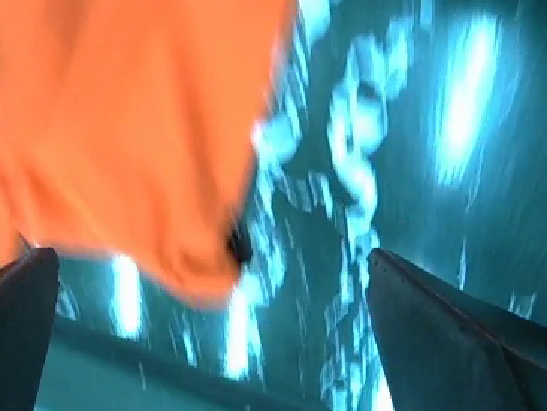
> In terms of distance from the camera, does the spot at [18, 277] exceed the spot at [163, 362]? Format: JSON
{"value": false}
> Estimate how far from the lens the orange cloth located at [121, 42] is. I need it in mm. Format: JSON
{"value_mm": 275}
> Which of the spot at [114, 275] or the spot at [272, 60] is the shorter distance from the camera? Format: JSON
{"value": "spot at [272, 60]"}
